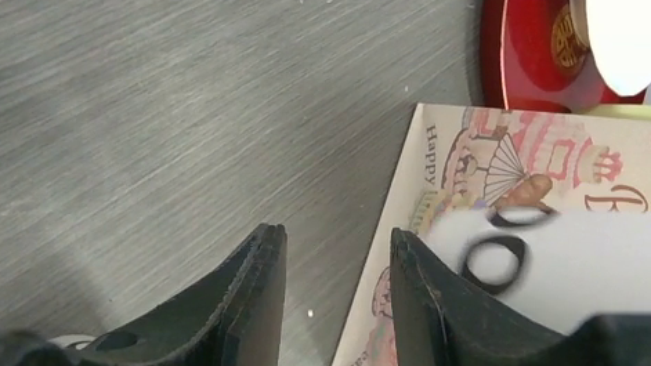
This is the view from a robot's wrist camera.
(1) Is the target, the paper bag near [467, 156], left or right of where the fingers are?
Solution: right
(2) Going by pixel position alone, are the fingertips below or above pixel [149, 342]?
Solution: above
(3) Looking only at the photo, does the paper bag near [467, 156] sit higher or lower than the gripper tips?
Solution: higher
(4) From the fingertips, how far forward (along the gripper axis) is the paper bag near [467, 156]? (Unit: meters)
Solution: 0.155
